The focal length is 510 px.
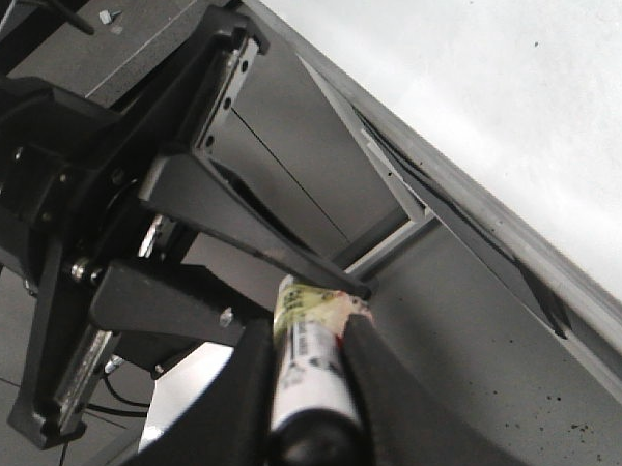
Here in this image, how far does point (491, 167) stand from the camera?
0.305 meters

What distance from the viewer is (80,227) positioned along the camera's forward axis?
0.534ft

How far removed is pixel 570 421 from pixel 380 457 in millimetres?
1127

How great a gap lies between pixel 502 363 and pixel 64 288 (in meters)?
1.133

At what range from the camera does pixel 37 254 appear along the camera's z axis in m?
0.166

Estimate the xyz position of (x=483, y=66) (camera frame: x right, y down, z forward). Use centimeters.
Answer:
(10.1, -9.8, 29.8)

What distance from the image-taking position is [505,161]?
0.964ft

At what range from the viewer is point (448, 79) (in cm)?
33.2

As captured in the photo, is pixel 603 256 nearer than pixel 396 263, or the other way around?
pixel 603 256

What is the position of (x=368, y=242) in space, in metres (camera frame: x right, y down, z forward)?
(0.155, 0.026, 1.366)

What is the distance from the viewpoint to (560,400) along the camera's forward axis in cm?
105.0

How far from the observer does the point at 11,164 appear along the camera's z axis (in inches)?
6.23

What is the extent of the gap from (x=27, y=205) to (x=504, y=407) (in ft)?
3.721

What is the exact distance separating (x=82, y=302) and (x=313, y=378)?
120mm

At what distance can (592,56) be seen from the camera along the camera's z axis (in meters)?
0.233

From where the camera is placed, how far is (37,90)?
17.4 centimetres

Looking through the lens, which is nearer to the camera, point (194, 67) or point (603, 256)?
point (194, 67)

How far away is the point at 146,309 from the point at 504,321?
115.2 cm

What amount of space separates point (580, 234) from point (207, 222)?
0.191 meters

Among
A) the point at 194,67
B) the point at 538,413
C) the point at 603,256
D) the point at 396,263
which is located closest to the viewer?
the point at 194,67

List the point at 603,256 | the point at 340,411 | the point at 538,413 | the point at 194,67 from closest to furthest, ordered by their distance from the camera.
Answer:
1. the point at 340,411
2. the point at 194,67
3. the point at 603,256
4. the point at 538,413

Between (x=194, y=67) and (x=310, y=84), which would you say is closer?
(x=194, y=67)

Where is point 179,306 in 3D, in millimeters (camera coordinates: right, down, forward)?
(-41, 23, 161)
